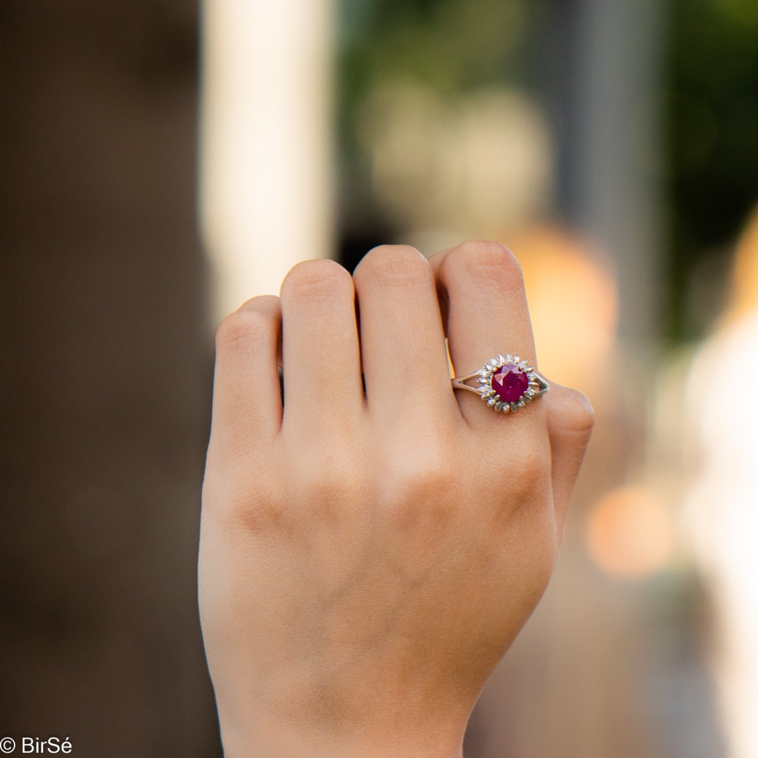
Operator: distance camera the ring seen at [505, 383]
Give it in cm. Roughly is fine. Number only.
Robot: 24
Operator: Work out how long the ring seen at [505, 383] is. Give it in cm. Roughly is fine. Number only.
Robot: 2
